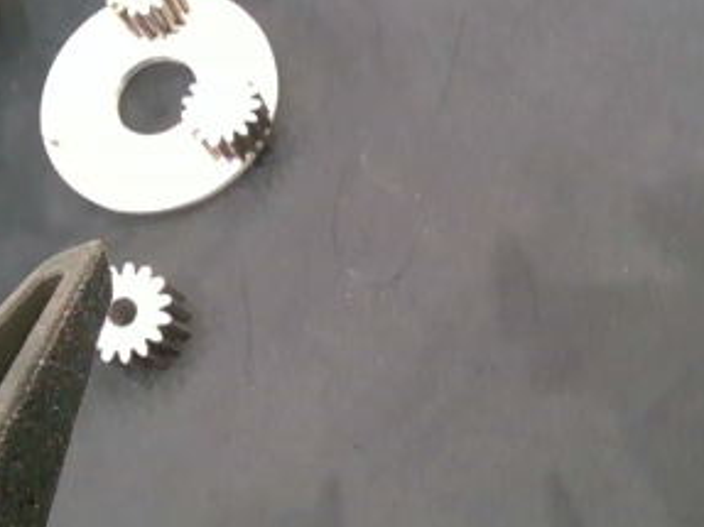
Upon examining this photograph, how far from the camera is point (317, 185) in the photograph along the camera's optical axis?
0.432 metres

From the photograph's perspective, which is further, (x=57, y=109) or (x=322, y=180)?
(x=57, y=109)

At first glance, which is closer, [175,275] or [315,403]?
[315,403]

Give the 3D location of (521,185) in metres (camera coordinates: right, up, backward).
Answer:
(0.087, 0.040, -0.416)

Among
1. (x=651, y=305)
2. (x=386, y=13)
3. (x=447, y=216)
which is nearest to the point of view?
(x=651, y=305)

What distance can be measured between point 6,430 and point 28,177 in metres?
0.407

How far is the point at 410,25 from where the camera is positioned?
0.453 meters

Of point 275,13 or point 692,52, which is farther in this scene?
point 275,13

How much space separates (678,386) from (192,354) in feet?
0.789

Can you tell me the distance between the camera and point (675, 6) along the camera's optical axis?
0.434m

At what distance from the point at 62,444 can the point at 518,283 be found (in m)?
0.320

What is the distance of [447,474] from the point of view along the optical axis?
37.8 centimetres

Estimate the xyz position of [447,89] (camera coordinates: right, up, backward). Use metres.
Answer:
(0.052, 0.094, -0.437)

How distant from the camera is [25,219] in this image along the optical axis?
0.451 metres

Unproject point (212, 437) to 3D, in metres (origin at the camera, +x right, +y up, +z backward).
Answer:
(-0.071, -0.088, -0.398)

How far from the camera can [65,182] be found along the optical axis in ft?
1.492

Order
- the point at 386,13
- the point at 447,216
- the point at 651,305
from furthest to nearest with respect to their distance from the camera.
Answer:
the point at 386,13 > the point at 447,216 > the point at 651,305

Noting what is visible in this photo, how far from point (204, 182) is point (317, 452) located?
0.514 ft

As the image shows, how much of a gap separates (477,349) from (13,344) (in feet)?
1.023

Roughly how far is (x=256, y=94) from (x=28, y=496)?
0.345 metres

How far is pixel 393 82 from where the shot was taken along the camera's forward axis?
1.455ft

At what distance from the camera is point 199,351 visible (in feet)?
1.354

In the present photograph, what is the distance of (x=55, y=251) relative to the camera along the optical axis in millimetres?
442
